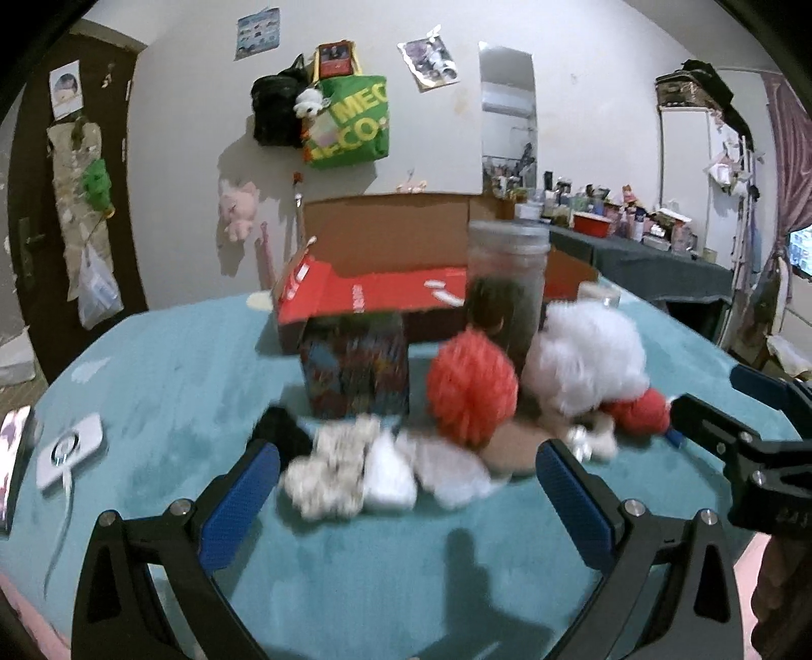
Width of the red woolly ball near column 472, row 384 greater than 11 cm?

No.

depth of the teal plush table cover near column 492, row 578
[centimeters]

11.0 cm.

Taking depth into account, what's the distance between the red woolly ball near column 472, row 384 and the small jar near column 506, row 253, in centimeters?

8.5 cm.

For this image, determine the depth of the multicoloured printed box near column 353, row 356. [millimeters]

188 mm.

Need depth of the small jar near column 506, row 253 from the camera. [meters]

0.176 m.

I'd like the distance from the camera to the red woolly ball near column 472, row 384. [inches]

5.9 in.

